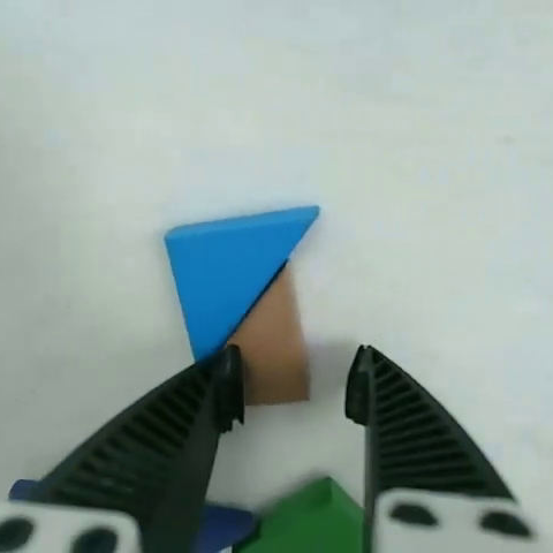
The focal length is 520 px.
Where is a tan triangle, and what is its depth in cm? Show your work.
Position in the image: (270, 339)
Edges: (238, 344), (302, 331)
Span in the image = sqrt((302 - 238)^2 + (344 - 331)^2) = 65 px
Actual span ≈ 1.6 cm
Distance = focal length * actual span / span in the image = 520 * 1.6 / 65 = 12.8 cm
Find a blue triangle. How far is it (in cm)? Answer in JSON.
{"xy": [226, 259], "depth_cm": 11.5}
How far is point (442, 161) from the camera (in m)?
0.11
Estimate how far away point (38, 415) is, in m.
0.14
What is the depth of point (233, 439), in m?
0.14
